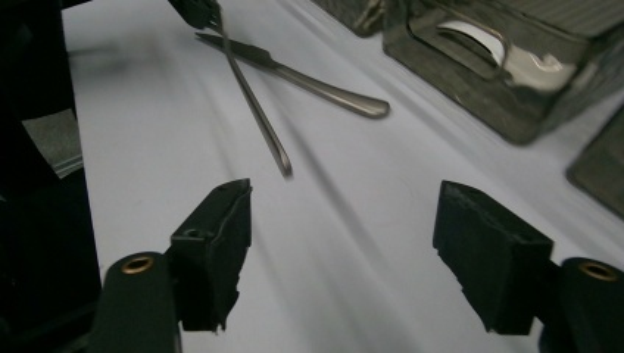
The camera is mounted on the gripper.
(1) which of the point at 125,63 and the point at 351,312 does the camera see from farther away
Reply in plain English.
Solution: Of the point at 125,63 and the point at 351,312, the camera is farther from the point at 125,63.
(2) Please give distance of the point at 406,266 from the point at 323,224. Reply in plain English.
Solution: The straight-line distance between the point at 406,266 and the point at 323,224 is 5.3 cm.
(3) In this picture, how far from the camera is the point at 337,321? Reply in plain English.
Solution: Relative to the camera, the point at 337,321 sits at a depth of 15.9 cm.
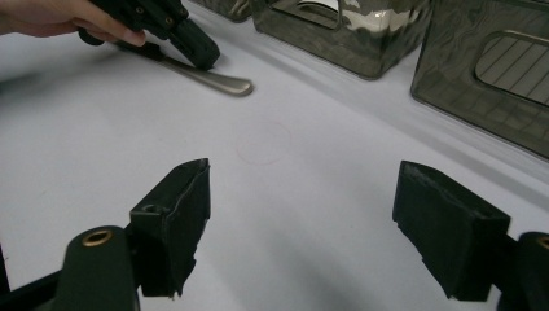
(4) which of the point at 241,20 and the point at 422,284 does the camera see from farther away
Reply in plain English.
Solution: Of the point at 241,20 and the point at 422,284, the camera is farther from the point at 241,20.
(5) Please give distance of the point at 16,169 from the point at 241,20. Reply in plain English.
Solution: The straight-line distance between the point at 16,169 and the point at 241,20 is 24.9 cm.
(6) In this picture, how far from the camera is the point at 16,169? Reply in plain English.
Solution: Relative to the camera, the point at 16,169 sits at a depth of 22.3 cm.
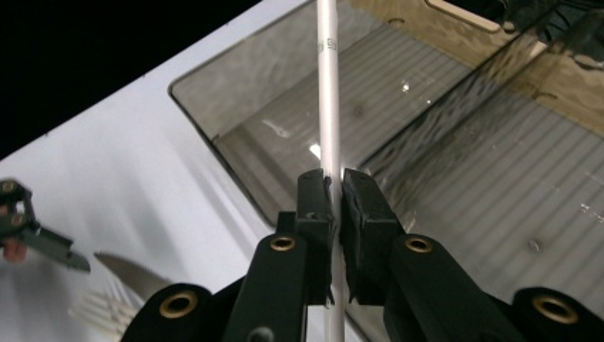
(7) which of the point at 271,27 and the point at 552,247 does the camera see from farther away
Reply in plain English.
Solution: Of the point at 271,27 and the point at 552,247, the camera is farther from the point at 271,27.
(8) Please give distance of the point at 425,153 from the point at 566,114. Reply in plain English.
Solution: The straight-line distance between the point at 425,153 and the point at 566,114 is 14.1 cm.
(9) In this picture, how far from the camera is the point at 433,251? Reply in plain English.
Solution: Relative to the camera, the point at 433,251 sits at a depth of 6.6 cm.
